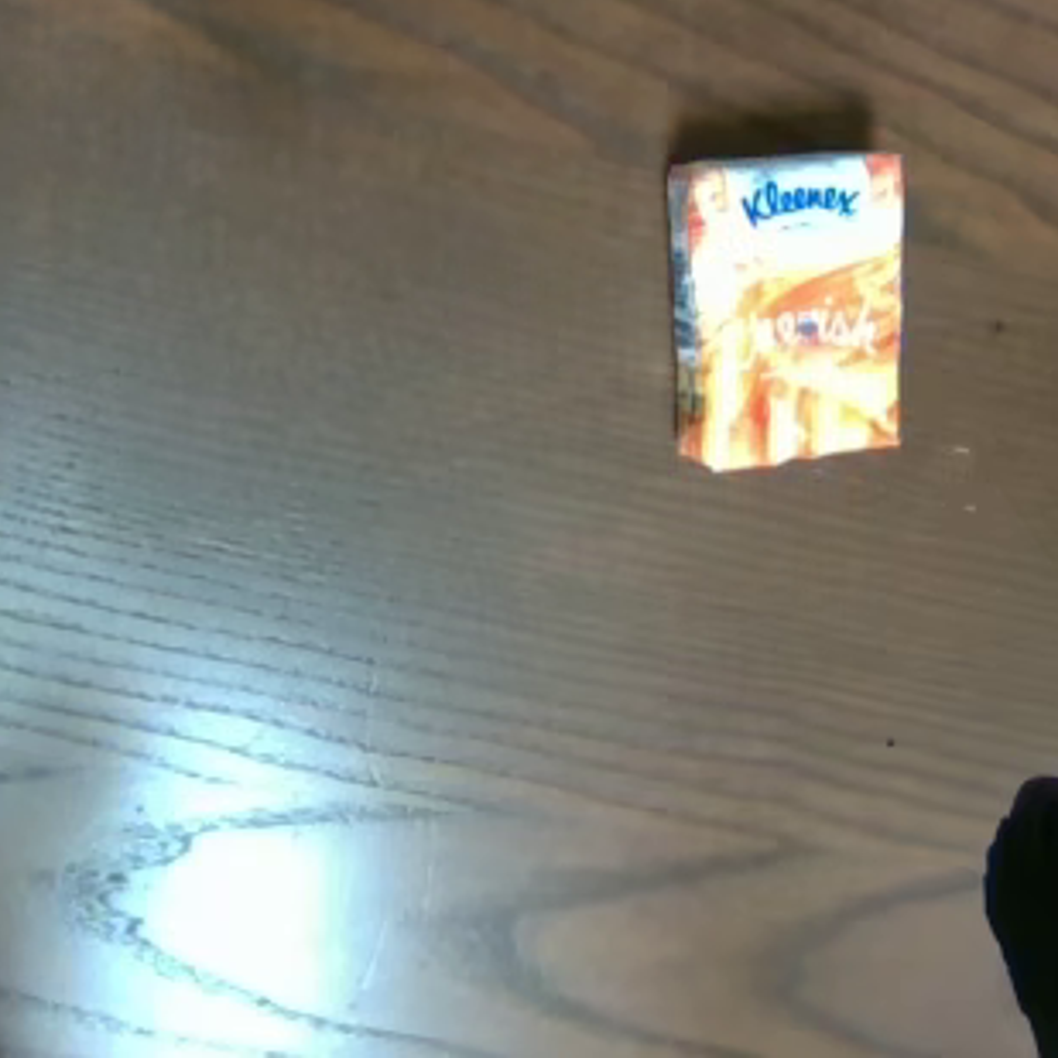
please estimate depth for the small orange tissue pack
Answer in metres. Roughly is fine. Just the number.
0.26
Hey, how wide's the small orange tissue pack (metres)? Roughly is fine. Just the number.
0.06
